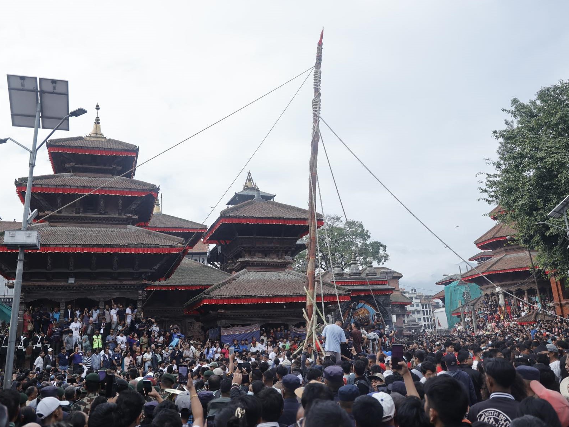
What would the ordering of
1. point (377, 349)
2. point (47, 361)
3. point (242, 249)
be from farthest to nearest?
point (242, 249) → point (377, 349) → point (47, 361)

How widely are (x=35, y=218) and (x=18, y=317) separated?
20.1 ft

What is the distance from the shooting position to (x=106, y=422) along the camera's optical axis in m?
4.21

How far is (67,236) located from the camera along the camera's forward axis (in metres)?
21.4

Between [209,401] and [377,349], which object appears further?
[377,349]

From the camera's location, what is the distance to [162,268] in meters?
23.8

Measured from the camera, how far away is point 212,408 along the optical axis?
5.79 m

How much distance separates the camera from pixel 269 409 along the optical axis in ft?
15.3

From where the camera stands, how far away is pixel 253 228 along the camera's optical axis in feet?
90.5

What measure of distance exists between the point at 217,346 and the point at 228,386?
54.5 feet

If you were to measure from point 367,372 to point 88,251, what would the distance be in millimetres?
15437

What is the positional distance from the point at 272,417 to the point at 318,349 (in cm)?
716

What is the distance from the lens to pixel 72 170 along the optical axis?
88.3ft

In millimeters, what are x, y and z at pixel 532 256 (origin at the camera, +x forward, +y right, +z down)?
(36623, 19502, 3408)

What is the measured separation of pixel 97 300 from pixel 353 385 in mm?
19542

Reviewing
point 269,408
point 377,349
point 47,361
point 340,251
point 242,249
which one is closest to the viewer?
point 269,408

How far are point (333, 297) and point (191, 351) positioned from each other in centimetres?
897

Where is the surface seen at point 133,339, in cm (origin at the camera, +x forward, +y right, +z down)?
(1917, -638, 531)

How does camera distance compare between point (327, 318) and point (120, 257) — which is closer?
point (120, 257)

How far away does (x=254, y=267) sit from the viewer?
89.7ft

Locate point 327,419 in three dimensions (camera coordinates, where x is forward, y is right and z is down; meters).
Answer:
(3.21, 0.30, 1.44)

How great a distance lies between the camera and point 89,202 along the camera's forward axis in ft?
80.3

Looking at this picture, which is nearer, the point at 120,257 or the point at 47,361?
the point at 47,361
